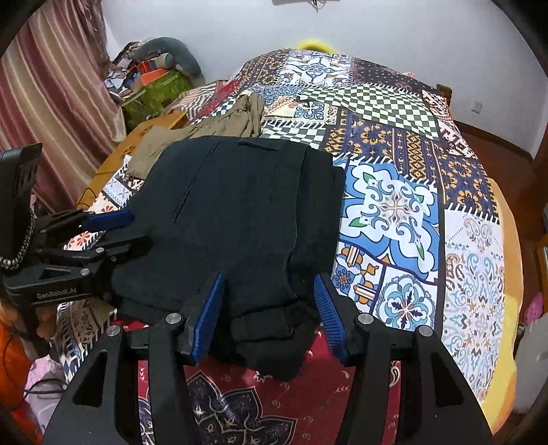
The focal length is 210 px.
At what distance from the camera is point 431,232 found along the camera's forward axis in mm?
176

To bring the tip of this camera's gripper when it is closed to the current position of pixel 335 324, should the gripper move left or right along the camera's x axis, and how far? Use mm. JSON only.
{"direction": "right", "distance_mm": 26}

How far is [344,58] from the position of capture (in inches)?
19.09

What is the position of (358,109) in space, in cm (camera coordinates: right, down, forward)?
(16.2, -21.3, 31.4)

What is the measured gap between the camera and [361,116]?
30.5cm

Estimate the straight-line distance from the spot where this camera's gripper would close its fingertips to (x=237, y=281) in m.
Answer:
0.020

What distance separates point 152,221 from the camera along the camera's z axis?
0.171 metres

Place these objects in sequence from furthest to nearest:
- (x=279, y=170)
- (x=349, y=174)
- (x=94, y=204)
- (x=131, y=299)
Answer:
(x=94, y=204) > (x=349, y=174) > (x=279, y=170) > (x=131, y=299)

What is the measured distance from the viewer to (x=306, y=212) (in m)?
0.157

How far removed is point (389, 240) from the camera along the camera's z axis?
7.00 inches

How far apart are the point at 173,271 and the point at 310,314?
3.89 inches

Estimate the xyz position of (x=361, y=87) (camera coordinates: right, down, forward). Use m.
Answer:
(0.214, -0.321, 0.374)

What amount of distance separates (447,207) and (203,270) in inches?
10.48

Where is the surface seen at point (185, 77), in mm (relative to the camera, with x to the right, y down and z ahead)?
(-664, -1220, 1308)

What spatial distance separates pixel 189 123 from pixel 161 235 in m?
0.509

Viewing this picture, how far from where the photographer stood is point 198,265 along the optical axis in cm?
14.1

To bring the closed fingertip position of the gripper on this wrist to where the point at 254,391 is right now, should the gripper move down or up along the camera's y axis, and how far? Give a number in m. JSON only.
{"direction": "down", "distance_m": 0.058}

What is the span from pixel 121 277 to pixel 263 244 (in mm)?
118

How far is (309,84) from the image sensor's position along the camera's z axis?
44.7 centimetres

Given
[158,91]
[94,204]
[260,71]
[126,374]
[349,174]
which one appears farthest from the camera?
[158,91]

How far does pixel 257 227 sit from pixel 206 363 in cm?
9.8

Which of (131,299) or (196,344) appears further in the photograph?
(131,299)

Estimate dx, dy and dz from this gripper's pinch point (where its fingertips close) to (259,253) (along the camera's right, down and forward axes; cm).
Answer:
(-0.6, -2.0, 0.9)

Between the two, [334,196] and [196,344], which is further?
[334,196]

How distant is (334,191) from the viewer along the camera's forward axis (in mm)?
181

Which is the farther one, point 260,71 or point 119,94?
point 119,94

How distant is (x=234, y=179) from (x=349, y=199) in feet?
0.401
